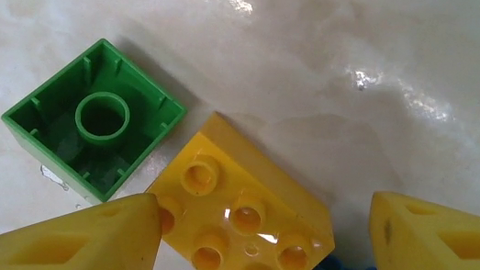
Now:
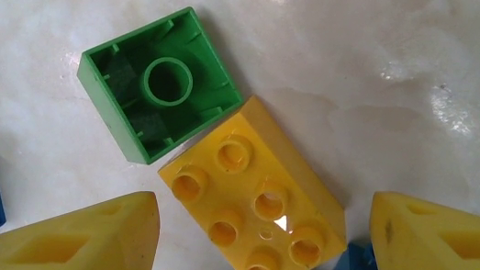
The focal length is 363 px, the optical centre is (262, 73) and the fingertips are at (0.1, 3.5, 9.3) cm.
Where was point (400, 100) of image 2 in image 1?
[323, 108]
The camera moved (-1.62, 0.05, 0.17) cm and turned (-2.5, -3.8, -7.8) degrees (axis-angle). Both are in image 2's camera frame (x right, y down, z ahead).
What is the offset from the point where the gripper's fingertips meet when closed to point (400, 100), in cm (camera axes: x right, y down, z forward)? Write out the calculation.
Same point in image 1: (323, 108)
Lens distortion: small
Corrected for the turn = (323, 108) rotated by (2.5, 3.8, 7.8) degrees = (343, 102)
Disparity in x = 343 - 400 = -57 px
Pixels from centre = 343 - 262 = 81 px
Depth = (focal length × move right - pixels from centre × move ahead) / disparity = (363 × (-1.62) - 81 × 0.17) / (-57) = (-588.06 - 13.77) / (-57) = -601.83 / (-57) = 10.6 cm
Right of the camera = (x - centre x) × depth / focal length = (400 - 262) × 10.6 / 363 = 4.0 cm
Down from the camera = (y - centre y) × depth / focal length = (100 - 73) × 10.6 / 363 = 0.8 cm
From the fingertips = (right, down, depth) - fingertips = (4.0, 0.8, 10.6) - (0.1, 3.5, 9.3) = (3.9, -2.7, 1.3) cm
Between the fingers? no
